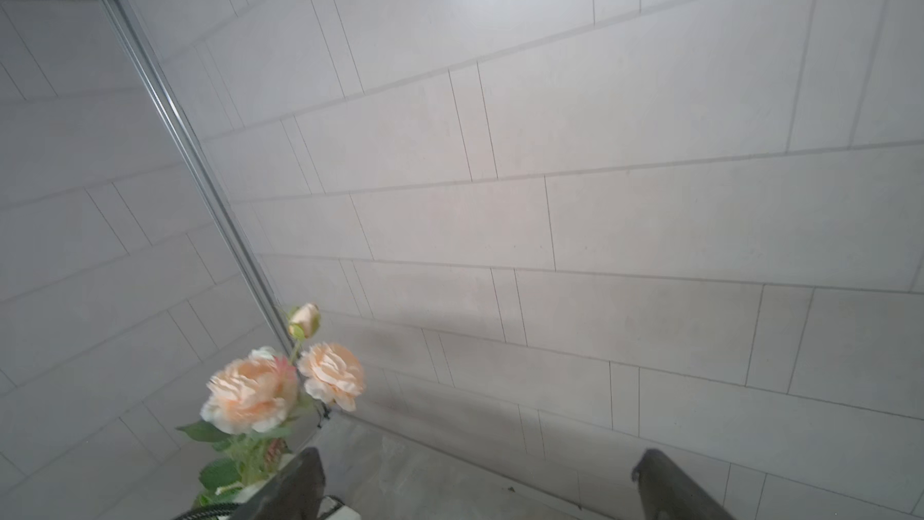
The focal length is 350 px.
(1) How far does the bloom at (251, 400) sit to either side of the jaws?
Solution: 215 mm to the left
(2) What's the forward offset of the bloom at (251, 400) from the fingertips along the tool axis?
Solution: 168 mm
